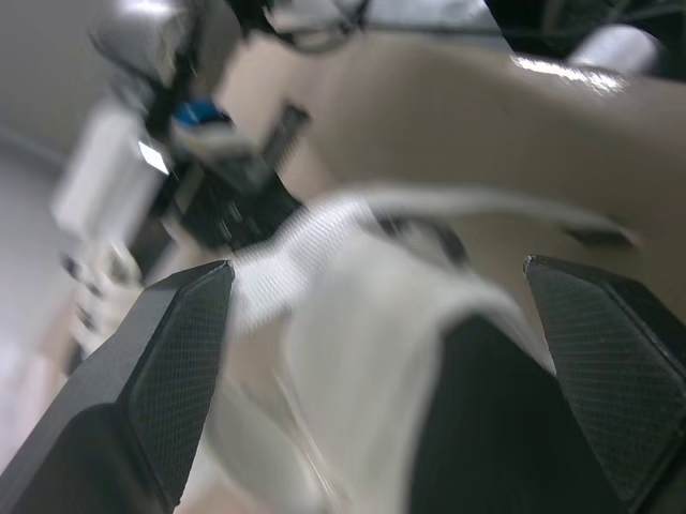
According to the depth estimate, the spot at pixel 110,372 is 0.057m from the camera.
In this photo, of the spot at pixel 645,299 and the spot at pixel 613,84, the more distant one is the spot at pixel 613,84.
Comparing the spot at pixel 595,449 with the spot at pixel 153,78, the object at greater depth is the spot at pixel 153,78.
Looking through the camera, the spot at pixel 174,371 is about 0.065m away.
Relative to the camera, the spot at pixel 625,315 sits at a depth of 0.067m.
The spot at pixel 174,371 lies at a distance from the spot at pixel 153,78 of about 0.199m.
